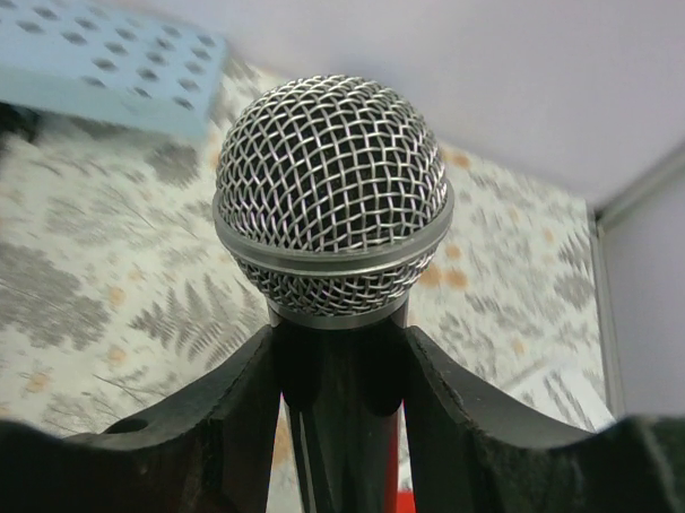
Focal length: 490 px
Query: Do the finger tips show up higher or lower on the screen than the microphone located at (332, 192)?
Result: lower
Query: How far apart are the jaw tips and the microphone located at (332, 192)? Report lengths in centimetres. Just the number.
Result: 6.1
